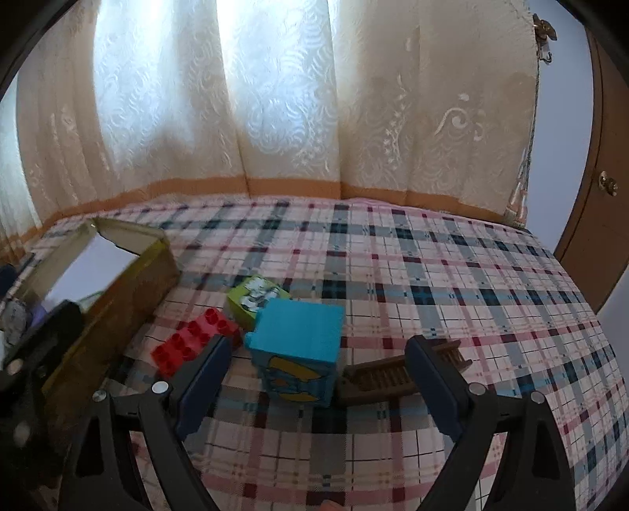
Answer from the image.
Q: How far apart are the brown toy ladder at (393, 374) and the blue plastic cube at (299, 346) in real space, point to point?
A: About 7.3cm.
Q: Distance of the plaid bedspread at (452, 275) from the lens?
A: The plaid bedspread at (452, 275) sits about 23.2cm away.
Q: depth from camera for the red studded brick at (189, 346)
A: The depth is 14.0cm.
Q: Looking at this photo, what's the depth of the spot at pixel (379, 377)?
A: Roughly 13.3cm.
